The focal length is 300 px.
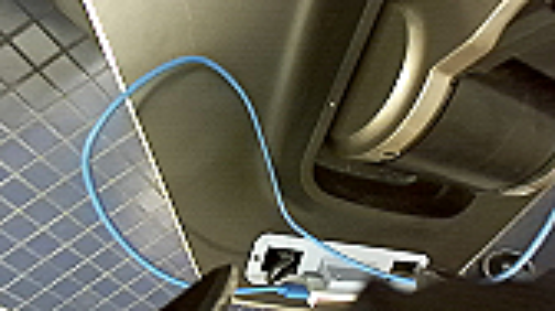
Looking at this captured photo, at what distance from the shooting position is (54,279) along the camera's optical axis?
624 millimetres

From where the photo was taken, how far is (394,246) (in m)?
0.33

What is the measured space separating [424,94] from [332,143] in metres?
0.08

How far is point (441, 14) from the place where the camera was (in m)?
0.17

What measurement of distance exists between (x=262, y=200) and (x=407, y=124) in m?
0.14

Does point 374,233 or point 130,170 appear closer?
point 374,233

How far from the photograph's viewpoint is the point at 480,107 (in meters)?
0.19

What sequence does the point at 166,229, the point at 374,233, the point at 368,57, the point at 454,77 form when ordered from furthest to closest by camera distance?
the point at 166,229 > the point at 374,233 > the point at 368,57 > the point at 454,77

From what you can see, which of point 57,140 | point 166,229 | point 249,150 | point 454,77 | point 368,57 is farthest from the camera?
point 166,229

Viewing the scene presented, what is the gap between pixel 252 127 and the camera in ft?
0.79

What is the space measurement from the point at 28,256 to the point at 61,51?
0.42 m

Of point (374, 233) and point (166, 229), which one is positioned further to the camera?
point (166, 229)

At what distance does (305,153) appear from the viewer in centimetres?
23.5

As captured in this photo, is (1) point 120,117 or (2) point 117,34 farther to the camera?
(1) point 120,117

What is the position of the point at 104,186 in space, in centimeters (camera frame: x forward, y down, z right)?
(56.9, 4.5, -32.9)

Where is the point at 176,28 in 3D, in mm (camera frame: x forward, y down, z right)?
(204, -94, -67)

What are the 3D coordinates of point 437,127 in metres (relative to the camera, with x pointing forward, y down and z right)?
(0.182, -0.023, 0.102)

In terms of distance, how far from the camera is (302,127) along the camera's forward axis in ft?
0.78

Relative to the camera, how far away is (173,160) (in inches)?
9.11

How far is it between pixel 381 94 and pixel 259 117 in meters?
0.10

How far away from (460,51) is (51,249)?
2.441ft

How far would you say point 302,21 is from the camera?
8.81 inches

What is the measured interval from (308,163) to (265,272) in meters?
0.12
